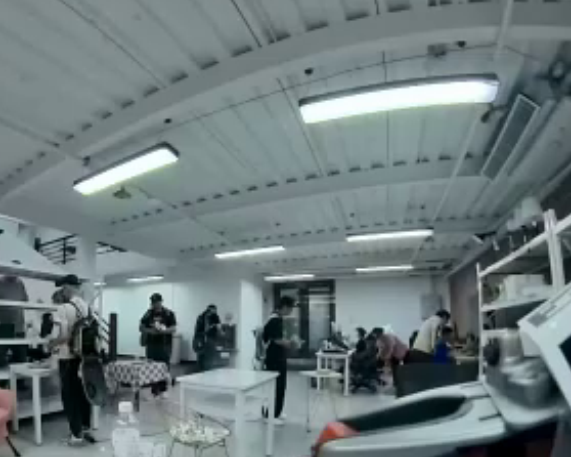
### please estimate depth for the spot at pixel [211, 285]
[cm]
I'd estimate 467.5 cm.

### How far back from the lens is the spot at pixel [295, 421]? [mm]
Depth: 3386 mm.

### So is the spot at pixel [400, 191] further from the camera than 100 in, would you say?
yes

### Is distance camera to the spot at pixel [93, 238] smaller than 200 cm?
no

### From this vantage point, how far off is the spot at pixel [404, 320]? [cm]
548.2 cm or so.

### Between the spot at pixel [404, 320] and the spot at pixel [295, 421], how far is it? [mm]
Around 2943 mm, point to point.

